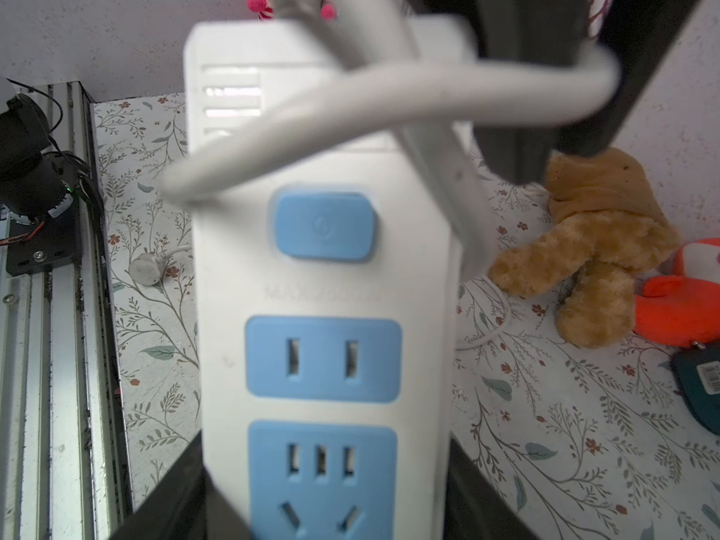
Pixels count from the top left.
Operator: A sideways reach starts at the power strip and ends at the white plug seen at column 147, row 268. Which image direction is that, right or left?
Robot: Left.
Operator: Moving the center of a region of interest from the power strip over to the white plug, is the horizontal move to the left or right?
Robot: Left.
Operator: Under the convention that brightness falls off with distance from the lens in a depth image, which object shows up more brightly, the blue button seen at column 324, row 223 or the white plug?
Robot: The blue button.
